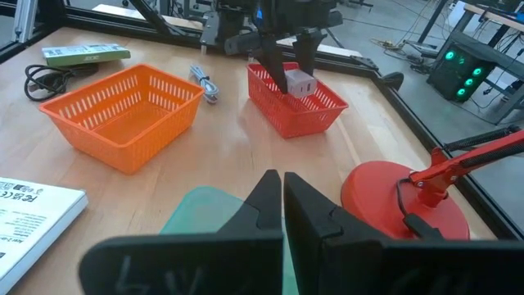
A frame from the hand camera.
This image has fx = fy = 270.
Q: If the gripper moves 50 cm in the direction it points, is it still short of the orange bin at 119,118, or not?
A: no
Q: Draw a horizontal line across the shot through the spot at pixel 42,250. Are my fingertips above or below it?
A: above
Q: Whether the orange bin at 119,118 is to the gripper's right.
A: no
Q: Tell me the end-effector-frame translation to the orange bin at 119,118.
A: left by 20.7 cm, down by 3.7 cm, forward by 26.1 cm
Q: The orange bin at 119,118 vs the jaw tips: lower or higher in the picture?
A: higher
